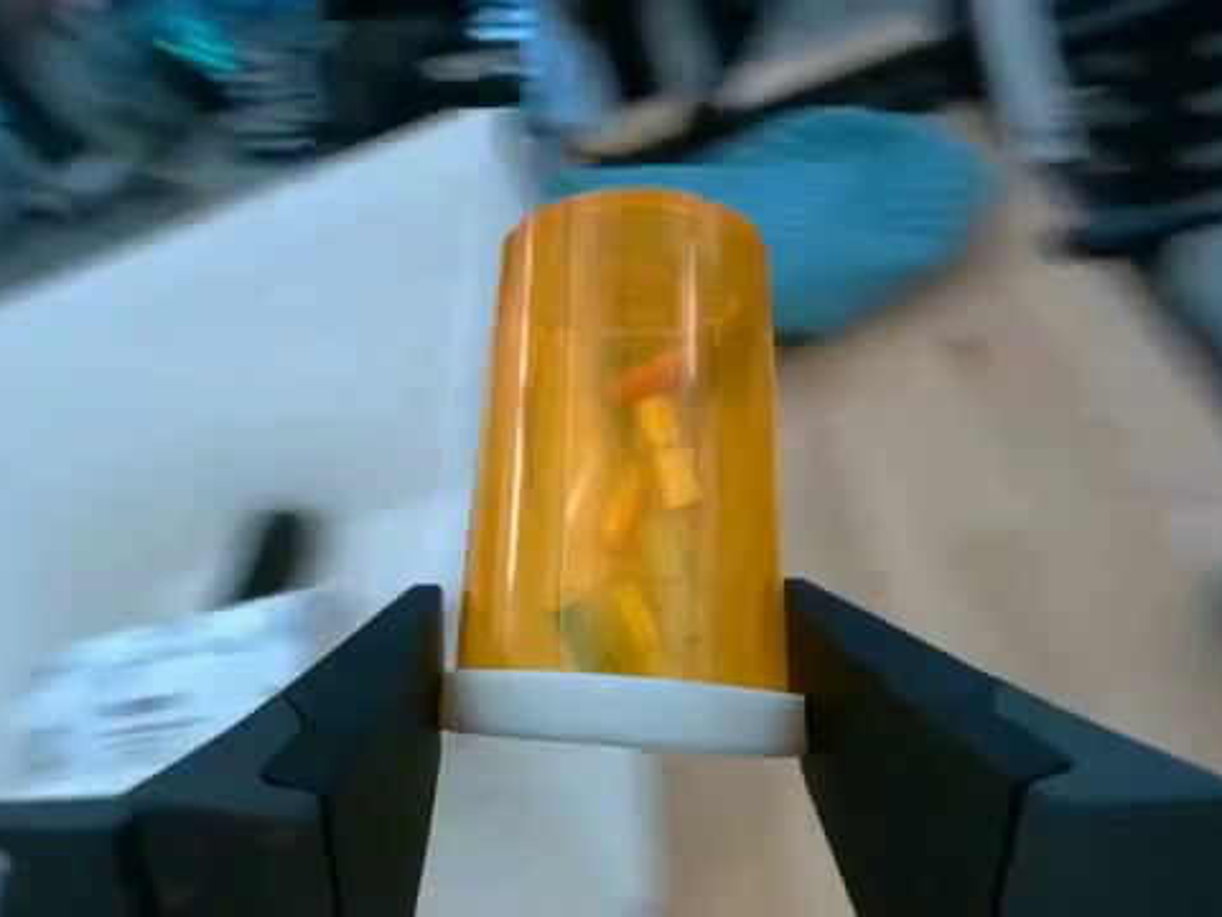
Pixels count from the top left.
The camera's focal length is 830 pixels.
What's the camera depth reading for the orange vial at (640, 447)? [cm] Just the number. 9.8
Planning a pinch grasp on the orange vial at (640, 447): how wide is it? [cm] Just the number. 3.8
